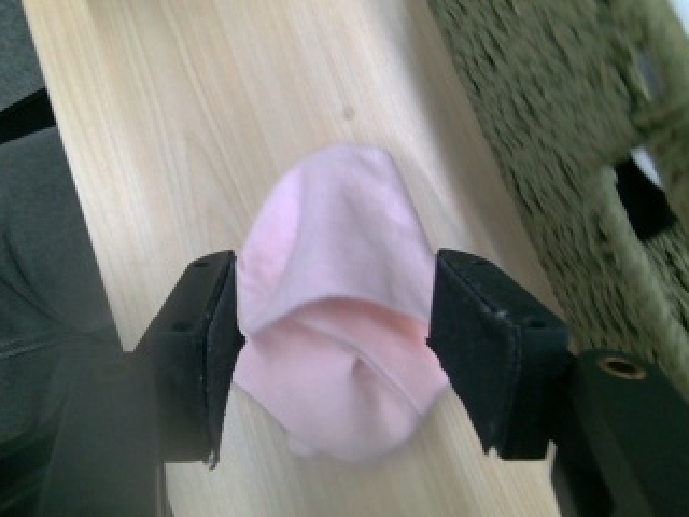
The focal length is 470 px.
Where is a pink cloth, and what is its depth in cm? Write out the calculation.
Location: (336, 369)
Edge pixels: (317, 153), (349, 460)
Size in the image = sqrt((349 - 317)^2 + (460 - 153)^2) = 309 px
Real size: about 13.9 cm
Depth = focal length * real size / size in the image = 470 * 13.9 / 309 = 21.1 cm
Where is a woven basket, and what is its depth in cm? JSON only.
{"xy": [552, 59], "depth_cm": 12.2}
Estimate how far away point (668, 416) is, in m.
0.058
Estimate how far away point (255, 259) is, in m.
0.218
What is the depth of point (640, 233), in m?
0.181
